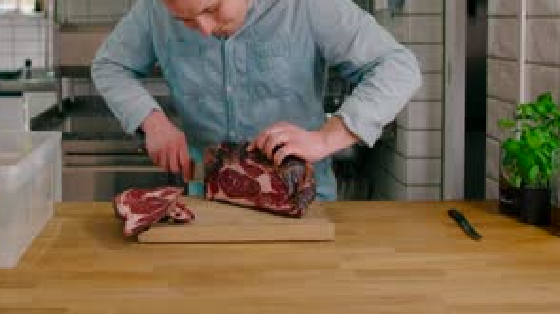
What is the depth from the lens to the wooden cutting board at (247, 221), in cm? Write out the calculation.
Edges: (140, 232), (335, 232)
Actual size across the view ~ 35.0 cm
Size in the image = 335 - 140 = 195 px
Focal length ~ 770 px
Distance from the camera = focal length * actual size / size in the image = 770 * 35.0 / 195 = 138.2 cm
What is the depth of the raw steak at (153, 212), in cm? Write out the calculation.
Edges: (116, 213), (184, 195)
Actual size across the view ~ 12.8 cm
Size in the image = sqrt((184 - 116)**2 + (213 - 195)**2) = 70 px
Distance from the camera = focal length * actual size / size in the image = 770 * 12.8 / 70 = 140.8 cm
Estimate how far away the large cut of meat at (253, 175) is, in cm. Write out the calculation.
Edges: (203, 167), (315, 190)
Actual size across the view ~ 22.0 cm
Size in the image = sqrt((315 - 203)**2 + (190 - 167)**2) = 114 px
Distance from the camera = focal length * actual size / size in the image = 770 * 22.0 / 114 = 148.6 cm
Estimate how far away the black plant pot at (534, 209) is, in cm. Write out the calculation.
Edges: (534, 188), (534, 225)
Actual size across the view ~ 7.1 cm
Size in the image = 225 - 188 = 37 px
Distance from the camera = focal length * actual size / size in the image = 770 * 7.1 / 37 = 147.8 cm
